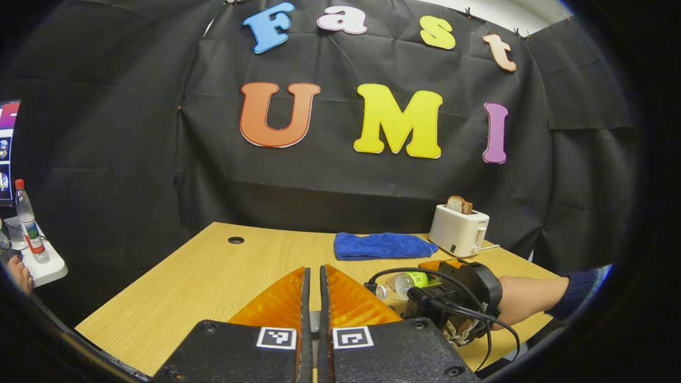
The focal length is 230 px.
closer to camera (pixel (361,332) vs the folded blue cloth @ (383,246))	pixel (361,332)
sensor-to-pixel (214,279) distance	371 mm
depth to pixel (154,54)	411 mm
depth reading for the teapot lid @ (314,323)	82 mm
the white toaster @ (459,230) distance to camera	613 mm
